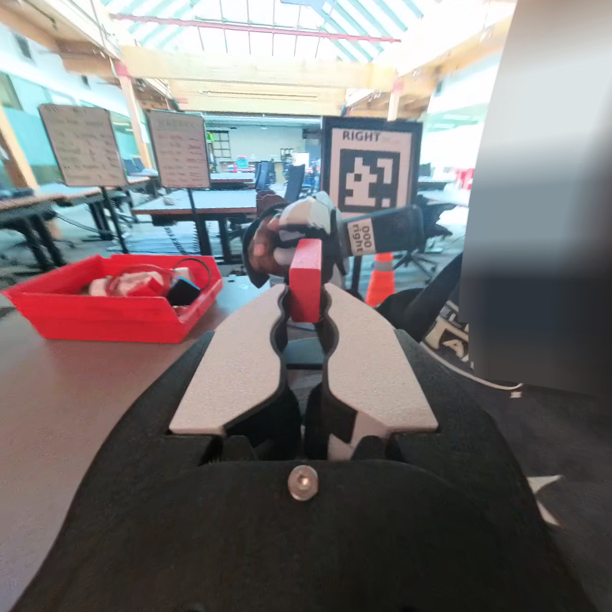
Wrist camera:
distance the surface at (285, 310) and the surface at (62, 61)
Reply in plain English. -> Straight line: 805.1 cm.
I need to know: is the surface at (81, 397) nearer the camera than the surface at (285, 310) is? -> No
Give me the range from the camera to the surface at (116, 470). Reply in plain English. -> I'd estimate 5.5 cm.
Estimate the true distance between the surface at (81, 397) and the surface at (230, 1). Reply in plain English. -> The distance is about 677.5 cm.
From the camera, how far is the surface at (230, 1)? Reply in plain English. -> Close to 439.8 cm.
